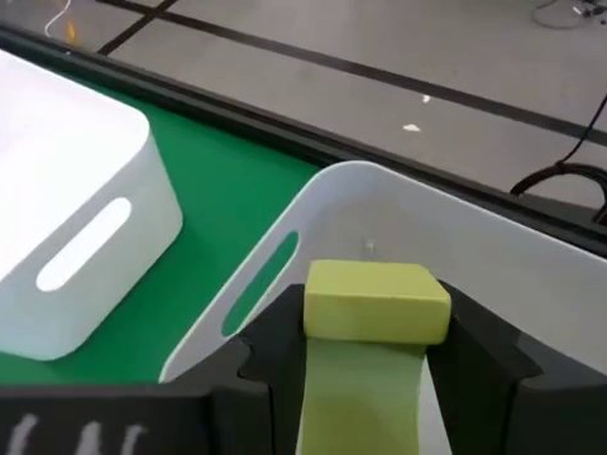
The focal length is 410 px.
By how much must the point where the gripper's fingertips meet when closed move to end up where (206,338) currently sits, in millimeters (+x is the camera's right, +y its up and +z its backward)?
(-52, -24, -51)

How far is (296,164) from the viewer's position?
0.30 meters

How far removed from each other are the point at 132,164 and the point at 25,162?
14.8cm

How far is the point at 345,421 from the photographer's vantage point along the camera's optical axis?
0.10 m

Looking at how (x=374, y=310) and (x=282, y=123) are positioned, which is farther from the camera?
(x=282, y=123)

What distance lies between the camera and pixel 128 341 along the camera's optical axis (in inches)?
9.44

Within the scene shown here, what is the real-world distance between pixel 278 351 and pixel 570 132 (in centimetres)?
165.0

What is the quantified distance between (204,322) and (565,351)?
172 mm

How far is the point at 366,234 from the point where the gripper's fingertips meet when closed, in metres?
0.12

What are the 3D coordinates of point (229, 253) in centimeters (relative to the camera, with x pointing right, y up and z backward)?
(-4.7, -1.7, -26.5)

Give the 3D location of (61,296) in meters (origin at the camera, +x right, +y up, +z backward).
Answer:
(-0.119, -0.034, -0.205)

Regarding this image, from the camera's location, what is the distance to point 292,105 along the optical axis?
5.118 feet

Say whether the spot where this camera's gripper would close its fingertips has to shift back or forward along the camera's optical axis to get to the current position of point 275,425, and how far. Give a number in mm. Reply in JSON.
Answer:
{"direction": "back", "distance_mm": 39}

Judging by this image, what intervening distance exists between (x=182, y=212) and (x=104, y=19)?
2146 millimetres

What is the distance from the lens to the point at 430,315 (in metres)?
0.08

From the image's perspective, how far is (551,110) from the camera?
144.4 cm

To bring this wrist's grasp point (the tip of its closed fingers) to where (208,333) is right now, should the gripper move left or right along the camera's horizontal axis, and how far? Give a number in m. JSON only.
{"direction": "left", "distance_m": 0.052}

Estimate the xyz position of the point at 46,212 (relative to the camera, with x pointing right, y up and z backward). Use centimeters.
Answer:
(-17.9, 1.0, -29.0)

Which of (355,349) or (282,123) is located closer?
(355,349)

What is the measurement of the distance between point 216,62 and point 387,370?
1.85 meters

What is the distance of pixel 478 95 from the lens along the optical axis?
4.974 feet

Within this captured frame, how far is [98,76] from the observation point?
0.37m

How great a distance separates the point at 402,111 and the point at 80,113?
1395 mm

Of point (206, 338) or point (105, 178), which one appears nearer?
point (206, 338)

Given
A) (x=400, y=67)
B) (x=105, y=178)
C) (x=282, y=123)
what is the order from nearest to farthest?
1. (x=105, y=178)
2. (x=282, y=123)
3. (x=400, y=67)

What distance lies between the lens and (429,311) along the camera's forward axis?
0.08 metres

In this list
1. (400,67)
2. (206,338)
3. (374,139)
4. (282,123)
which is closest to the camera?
(206,338)
